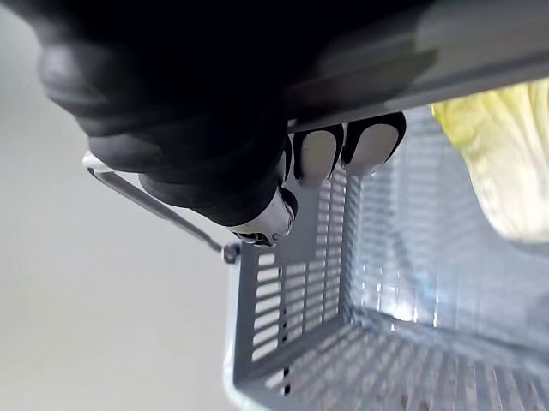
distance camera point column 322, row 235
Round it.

Approximately 31 cm.

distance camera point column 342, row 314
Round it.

Approximately 34 cm.

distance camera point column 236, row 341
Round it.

Approximately 23 cm.

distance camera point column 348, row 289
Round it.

Approximately 35 cm.

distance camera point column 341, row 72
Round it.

Approximately 6 cm.

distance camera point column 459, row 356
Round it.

Approximately 26 cm.

